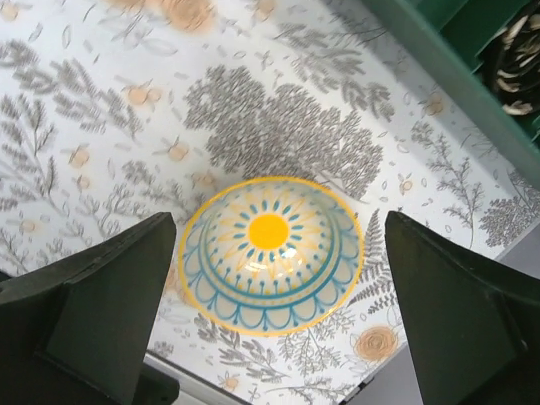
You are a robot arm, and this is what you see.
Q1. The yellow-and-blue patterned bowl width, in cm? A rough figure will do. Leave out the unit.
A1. 12

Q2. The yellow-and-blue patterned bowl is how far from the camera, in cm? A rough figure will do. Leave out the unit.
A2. 31

